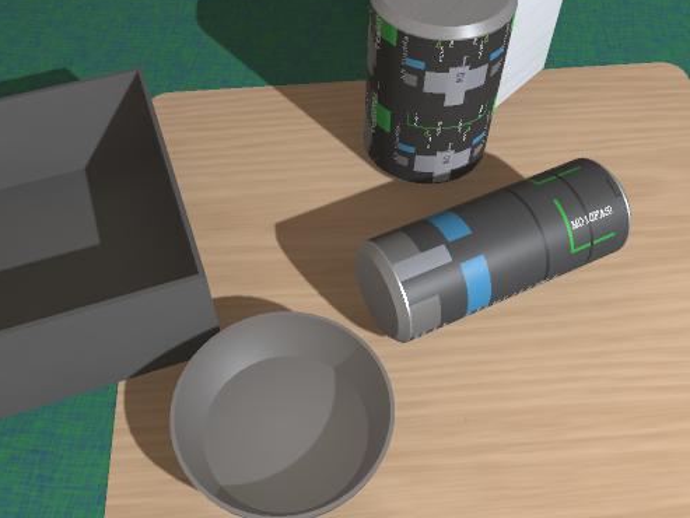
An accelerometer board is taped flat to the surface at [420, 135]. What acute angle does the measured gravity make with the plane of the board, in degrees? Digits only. 0
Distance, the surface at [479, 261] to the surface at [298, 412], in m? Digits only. 0.11
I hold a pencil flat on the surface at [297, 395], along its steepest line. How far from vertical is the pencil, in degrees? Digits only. 90
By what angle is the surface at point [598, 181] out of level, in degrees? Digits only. 6
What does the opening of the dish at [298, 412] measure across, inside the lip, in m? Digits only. 0.09
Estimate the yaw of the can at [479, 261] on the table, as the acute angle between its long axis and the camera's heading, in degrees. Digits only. 63
